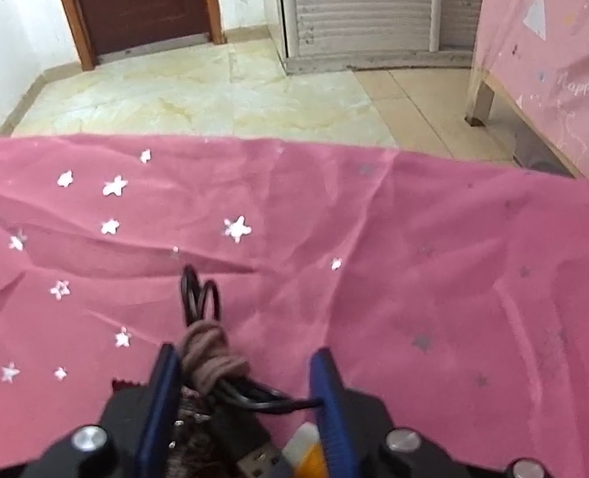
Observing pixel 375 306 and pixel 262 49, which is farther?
pixel 262 49

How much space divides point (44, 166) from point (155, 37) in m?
2.470

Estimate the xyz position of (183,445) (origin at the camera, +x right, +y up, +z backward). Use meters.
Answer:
(-0.031, -0.060, -0.111)

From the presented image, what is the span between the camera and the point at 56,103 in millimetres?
2009

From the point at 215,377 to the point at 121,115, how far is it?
197.6cm

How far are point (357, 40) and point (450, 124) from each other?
634 mm

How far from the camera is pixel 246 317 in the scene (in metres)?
0.157

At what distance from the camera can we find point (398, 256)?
0.574 ft

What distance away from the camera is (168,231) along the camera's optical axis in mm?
191

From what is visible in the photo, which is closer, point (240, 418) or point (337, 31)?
point (240, 418)

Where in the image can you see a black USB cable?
(238, 419)

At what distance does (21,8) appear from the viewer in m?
1.917

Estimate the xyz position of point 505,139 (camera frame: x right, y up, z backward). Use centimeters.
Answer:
(85.7, 40.3, -154.6)

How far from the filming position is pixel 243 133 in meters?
1.620

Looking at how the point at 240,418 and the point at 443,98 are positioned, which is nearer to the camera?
the point at 240,418

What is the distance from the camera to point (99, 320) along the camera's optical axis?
15.8cm

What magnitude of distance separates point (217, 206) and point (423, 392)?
124 millimetres

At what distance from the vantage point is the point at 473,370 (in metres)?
0.138
